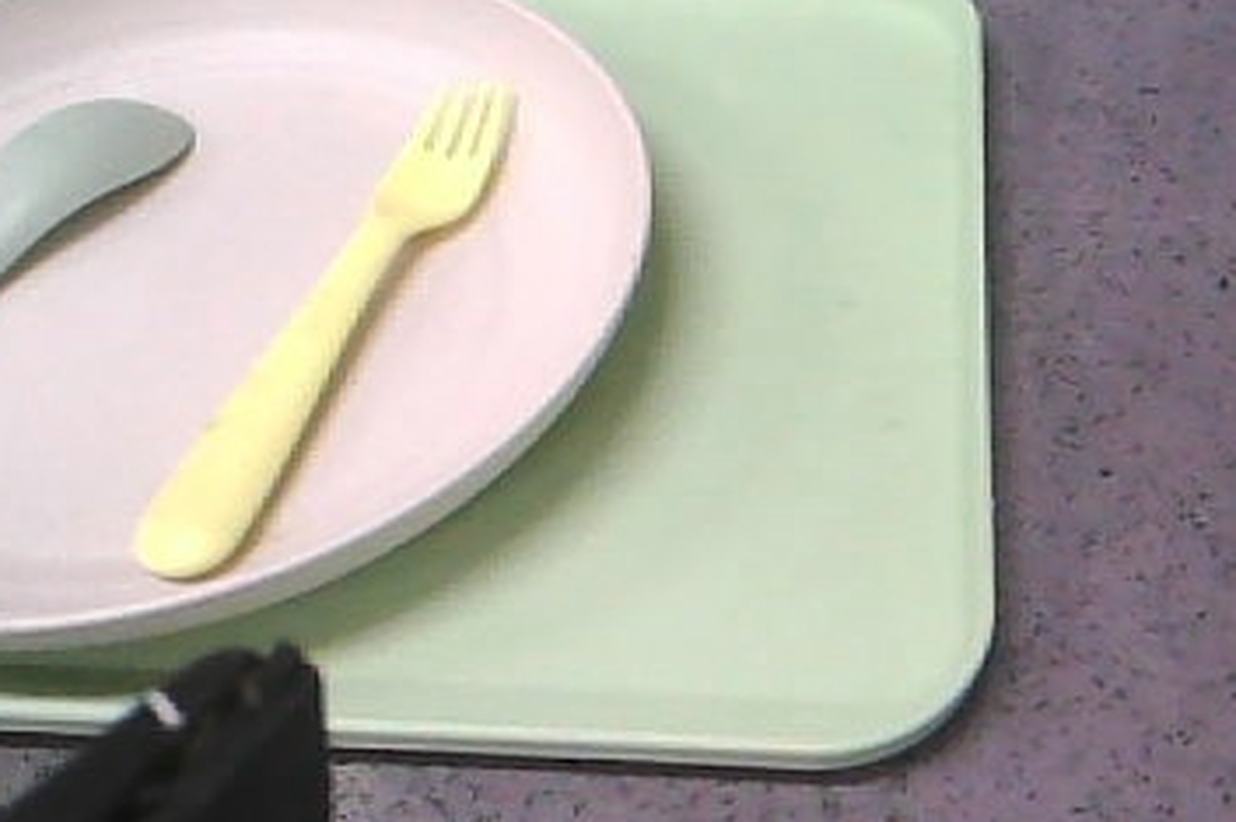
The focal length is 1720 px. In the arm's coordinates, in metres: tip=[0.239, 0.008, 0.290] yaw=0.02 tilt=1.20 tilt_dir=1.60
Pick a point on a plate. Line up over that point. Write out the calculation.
Plate: pixel (64, 438)
Spot straight below the gripper: below the picture
Gap right in the picture ≈ -0.171 m
Gap up in the picture ≈ 0.200 m
Picture right, in the arm's axes = (cos(yaw), sin(yaw)) = (cos(0.02), sin(0.02)) = (1.000, 0.020)
Picture up, in the arm's axes = (-sin(yaw), cos(yaw)) = (-0.020, 1.000)
Move = gap right * picture right + gap up * picture up = -0.171 * (1.000, 0.020) + 0.200 * (-0.020, 1.000) = (-0.175, 0.197) m
Target = tip + move = (0.239, 0.008) + (-0.175, 0.197) = (0.064, 0.205) m
Distance to move = sqrt((-0.175)^2 + 0.197^2) = 0.264 m
Lined up already (within 0.02 m)? 0.264 >= 0.02, so no
